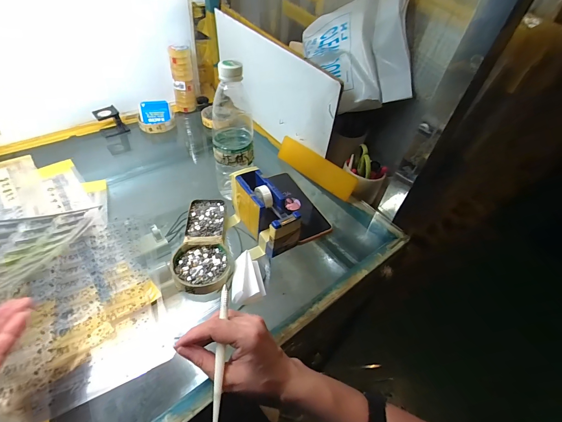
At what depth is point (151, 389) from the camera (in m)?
0.309

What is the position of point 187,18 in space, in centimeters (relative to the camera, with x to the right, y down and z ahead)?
(-22.2, -45.9, 67.6)

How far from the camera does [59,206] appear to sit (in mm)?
472

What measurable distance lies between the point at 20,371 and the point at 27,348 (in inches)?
0.90

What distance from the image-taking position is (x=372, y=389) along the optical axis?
114.3 centimetres

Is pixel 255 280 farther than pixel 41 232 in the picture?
No

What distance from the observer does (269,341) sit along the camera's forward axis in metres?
0.305

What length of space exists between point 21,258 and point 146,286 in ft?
0.536

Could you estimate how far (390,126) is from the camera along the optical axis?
0.568 meters

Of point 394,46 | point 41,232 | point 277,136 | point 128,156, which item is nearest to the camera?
point 41,232

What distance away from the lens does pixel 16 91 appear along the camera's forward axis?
670 millimetres

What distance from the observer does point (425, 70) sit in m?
0.462

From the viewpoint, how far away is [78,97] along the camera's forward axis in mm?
725

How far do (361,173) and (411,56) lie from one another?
8.54 inches

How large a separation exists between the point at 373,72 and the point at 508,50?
0.189 meters

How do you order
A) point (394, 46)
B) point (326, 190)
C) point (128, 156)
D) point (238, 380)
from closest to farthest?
point (238, 380) → point (394, 46) → point (326, 190) → point (128, 156)

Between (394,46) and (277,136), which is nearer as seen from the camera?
(394,46)

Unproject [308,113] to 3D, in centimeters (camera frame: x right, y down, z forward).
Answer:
(5.3, -19.0, 55.3)

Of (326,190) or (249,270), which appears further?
(326,190)

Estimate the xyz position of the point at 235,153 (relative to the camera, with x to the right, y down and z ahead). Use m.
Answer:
(-0.073, -0.091, 0.450)

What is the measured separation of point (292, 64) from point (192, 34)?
0.331m

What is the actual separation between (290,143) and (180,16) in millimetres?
418

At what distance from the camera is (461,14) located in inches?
15.07
